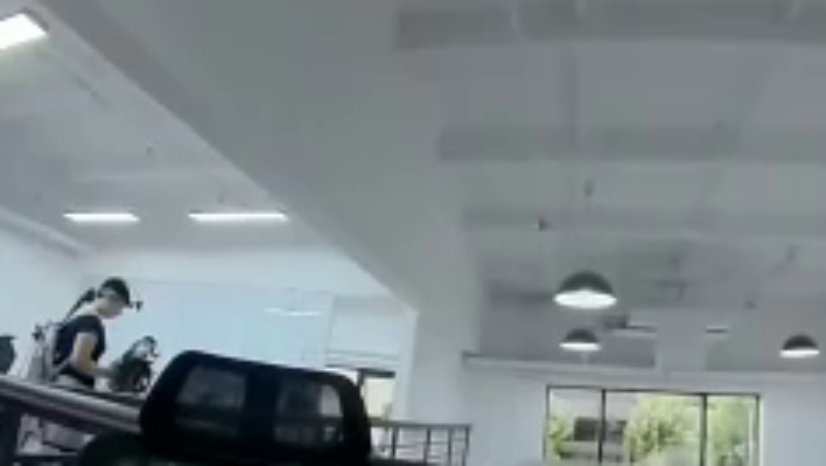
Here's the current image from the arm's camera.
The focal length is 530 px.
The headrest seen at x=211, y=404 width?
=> 15.9 cm
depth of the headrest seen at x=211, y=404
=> 78.2 cm
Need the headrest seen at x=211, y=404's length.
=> 34.0 cm
